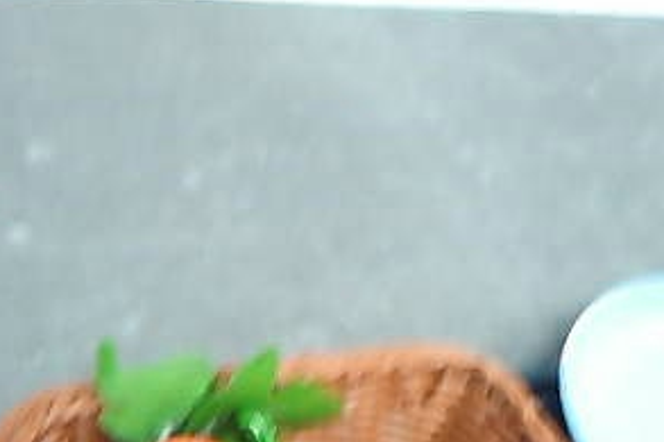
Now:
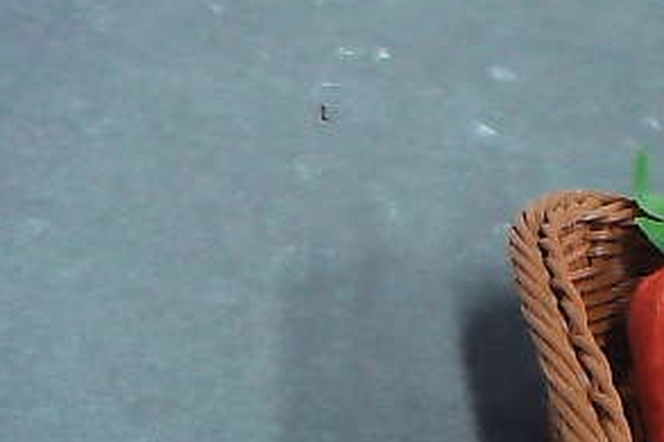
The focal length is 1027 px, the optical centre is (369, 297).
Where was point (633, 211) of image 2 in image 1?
[98, 405]
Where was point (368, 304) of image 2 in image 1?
out of view
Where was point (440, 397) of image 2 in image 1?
out of view
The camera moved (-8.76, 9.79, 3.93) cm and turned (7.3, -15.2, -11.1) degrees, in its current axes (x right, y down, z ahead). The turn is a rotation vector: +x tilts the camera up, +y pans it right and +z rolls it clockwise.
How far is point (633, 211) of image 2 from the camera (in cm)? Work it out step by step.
Same point in image 1: (98, 405)
Lens distortion: small
Corrected for the turn = (98, 405) rotated by (-7.3, 15.2, 11.1) degrees = (345, 506)
Shift in y = 506 - 211 = 295 px
Pixels from centre = 506 - 297 = 209 px
Depth = (focal length * move down - pixels from centre * move ahead) / shift = (1027 * 9.79 - 209 * 3.93) / 295 = (10054.33 - 821.37) / 295 = 9232.96 / 295 = 31.3 cm
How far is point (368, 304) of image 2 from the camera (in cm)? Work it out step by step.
Same point in image 1: out of view, so can't triangulate
Estimated depth ~ 36.3 cm
